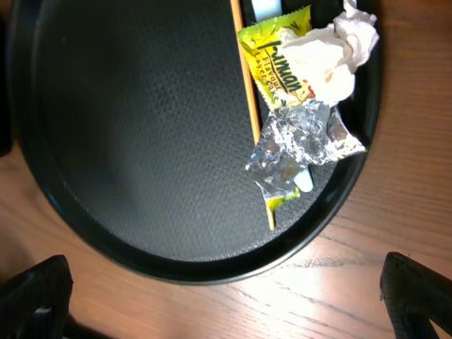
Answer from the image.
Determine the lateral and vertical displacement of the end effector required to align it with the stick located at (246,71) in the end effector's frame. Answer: right by 0.6 in, up by 1.6 in
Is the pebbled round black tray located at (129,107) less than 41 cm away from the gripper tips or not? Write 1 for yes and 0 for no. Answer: 1
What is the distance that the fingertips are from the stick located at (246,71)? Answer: 7.6 in
